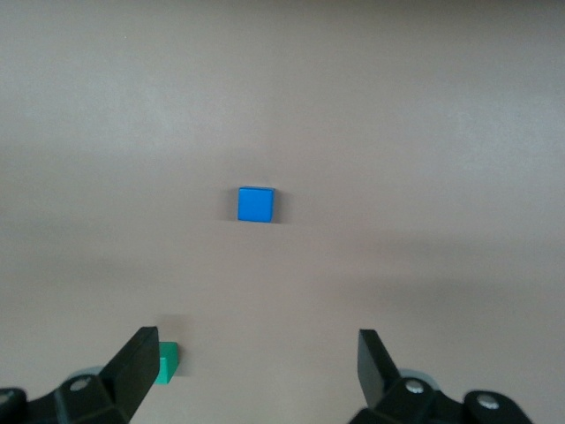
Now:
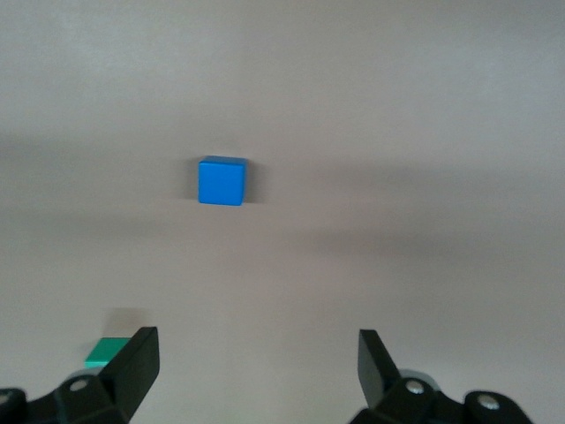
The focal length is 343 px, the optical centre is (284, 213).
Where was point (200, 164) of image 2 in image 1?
[239, 190]
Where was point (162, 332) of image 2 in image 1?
[201, 337]
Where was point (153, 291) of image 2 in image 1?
[195, 299]
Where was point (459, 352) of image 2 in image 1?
[465, 362]
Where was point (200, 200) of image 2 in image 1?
[238, 218]
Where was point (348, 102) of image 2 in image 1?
[352, 144]
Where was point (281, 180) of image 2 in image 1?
[301, 204]
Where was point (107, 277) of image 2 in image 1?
[159, 286]
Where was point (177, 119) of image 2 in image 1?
[223, 158]
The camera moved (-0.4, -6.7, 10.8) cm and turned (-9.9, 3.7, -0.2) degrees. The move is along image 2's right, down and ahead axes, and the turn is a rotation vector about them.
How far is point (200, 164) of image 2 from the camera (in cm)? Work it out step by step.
Match in image 1: (239, 190)
Lens distortion: small
Corrected for the turn = (239, 190) rotated by (9.9, -3.7, 0.2) degrees = (215, 128)
Shift in y = 128 − 164 = -36 px
Pixels from centre = 128 − 213 = -85 px
Depth = (focal length × move down − pixels from centre × move ahead) / shift = (343 × (-6.7) − (-85) × 10.8) / (-36) = (-2298.1 − (-918)) / (-36) = -1380.1 / (-36) = 38.3 cm
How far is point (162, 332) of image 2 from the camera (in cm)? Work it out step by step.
Match in image 1: (201, 337)
Lens distortion: small
Corrected for the turn = (201, 337) rotated by (9.9, -3.7, 0.2) degrees = (181, 275)
Shift in y = 275 − 332 = -57 px
Pixels from centre = 275 − 213 = 62 px
Depth = (focal length × move down − pixels from centre × move ahead) / shift = (343 × (-6.7) − 62 × 10.8) / (-57) = (-2298.1 − 669.6) / (-57) = -2967.7 / (-57) = 52.1 cm
